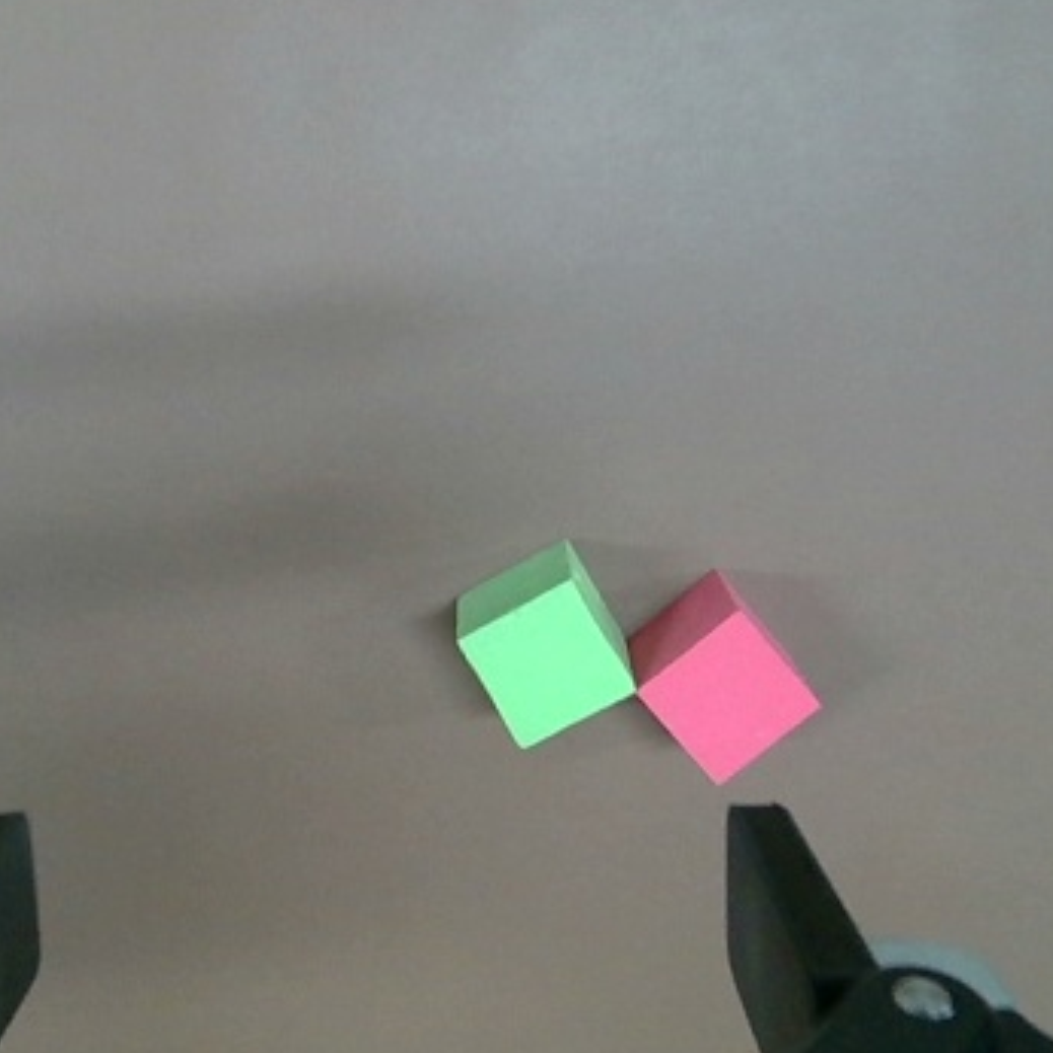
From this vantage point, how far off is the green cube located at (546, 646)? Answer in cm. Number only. 51.9
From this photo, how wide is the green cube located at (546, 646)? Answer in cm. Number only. 6.4
